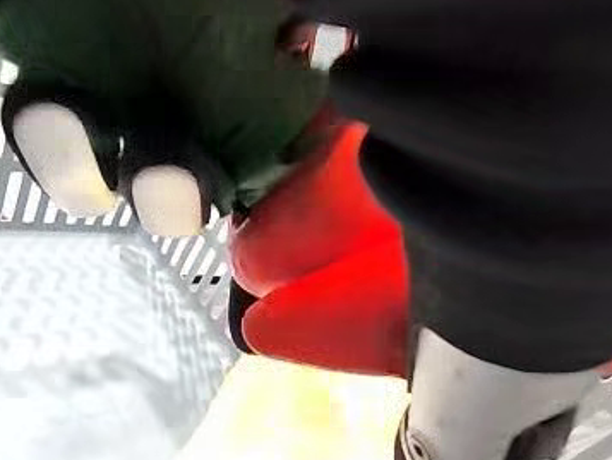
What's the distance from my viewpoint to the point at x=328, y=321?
110 mm

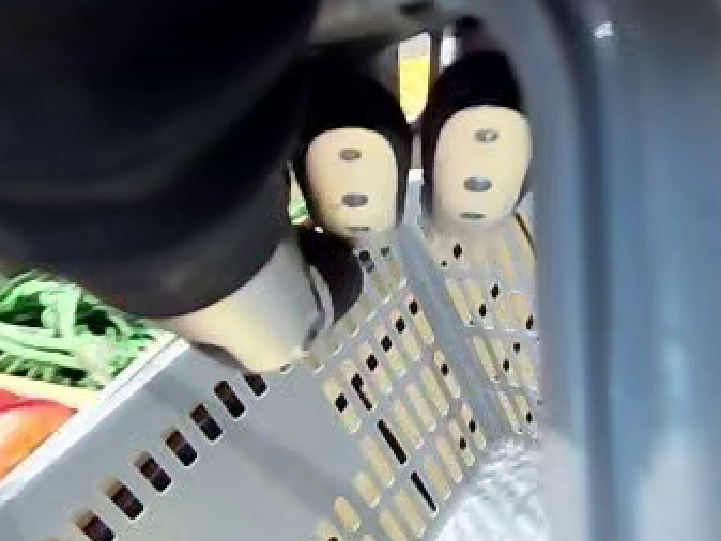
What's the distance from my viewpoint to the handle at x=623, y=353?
51 mm

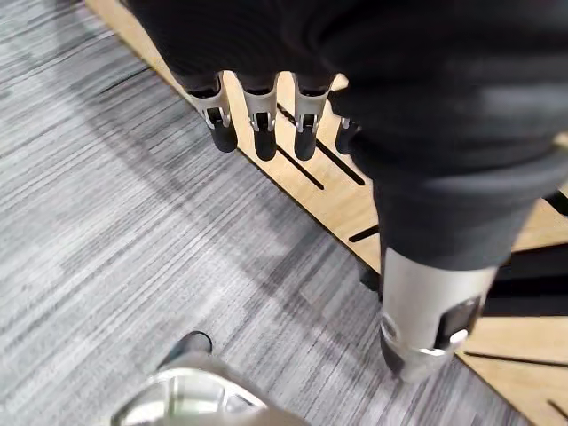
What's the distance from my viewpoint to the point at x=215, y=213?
673 mm

